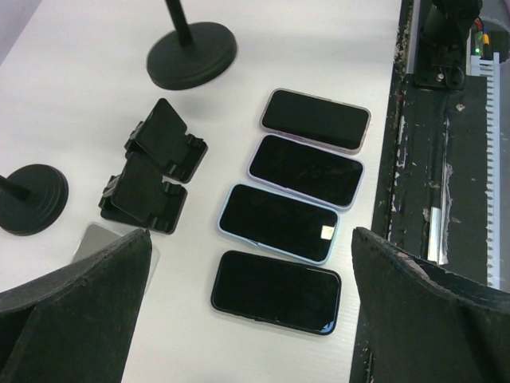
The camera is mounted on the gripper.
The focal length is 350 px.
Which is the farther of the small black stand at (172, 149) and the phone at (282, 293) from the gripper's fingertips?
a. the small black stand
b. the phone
a. the small black stand

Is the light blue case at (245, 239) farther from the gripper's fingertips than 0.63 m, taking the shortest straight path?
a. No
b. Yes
a. No

